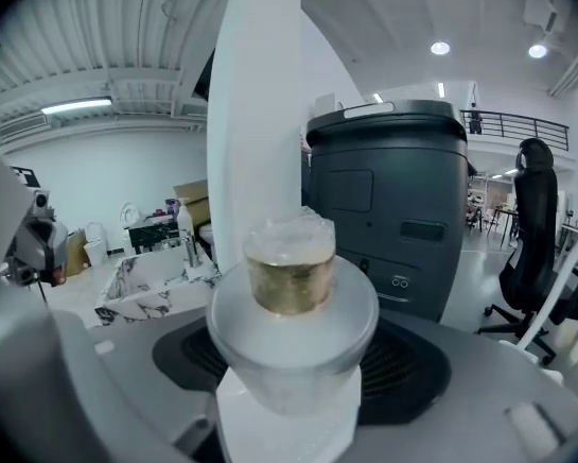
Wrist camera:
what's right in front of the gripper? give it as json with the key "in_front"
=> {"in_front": "a whitish cup-like piece with a gold-coloured cylinder and something clear and crinkly on top"}
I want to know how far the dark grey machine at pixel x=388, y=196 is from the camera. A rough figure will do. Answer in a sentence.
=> The z-distance from the camera to the dark grey machine at pixel x=388, y=196 is 39cm.
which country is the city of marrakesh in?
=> marrakesh is in morocco.
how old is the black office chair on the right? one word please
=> unknown
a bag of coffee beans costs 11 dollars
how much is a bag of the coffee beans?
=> 11 dollars
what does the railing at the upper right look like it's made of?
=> it looks like it's made of metal.
